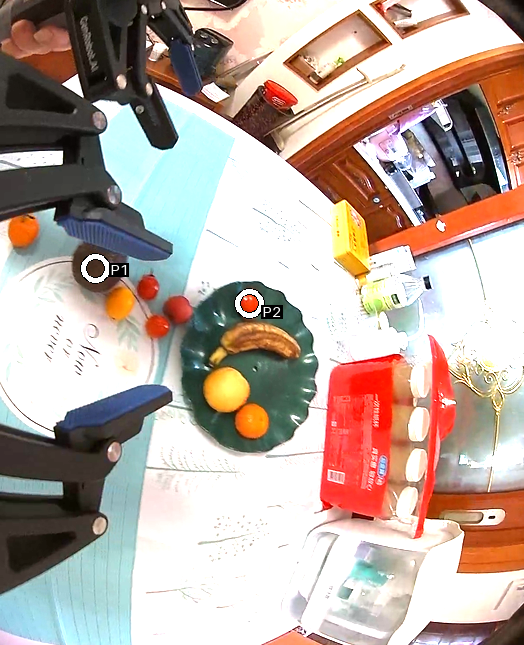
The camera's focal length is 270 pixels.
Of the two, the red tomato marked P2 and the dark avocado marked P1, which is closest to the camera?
It's the dark avocado.
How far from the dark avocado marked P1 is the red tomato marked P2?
About 20.7 centimeters.
